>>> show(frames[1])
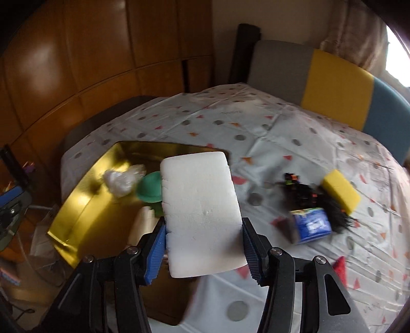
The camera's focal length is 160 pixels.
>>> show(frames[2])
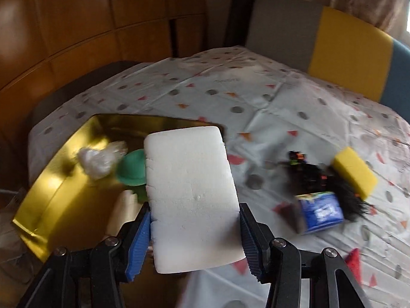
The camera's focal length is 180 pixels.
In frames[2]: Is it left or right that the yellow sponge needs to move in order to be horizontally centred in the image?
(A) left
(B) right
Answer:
(A) left
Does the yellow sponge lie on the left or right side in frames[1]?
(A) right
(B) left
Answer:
(A) right
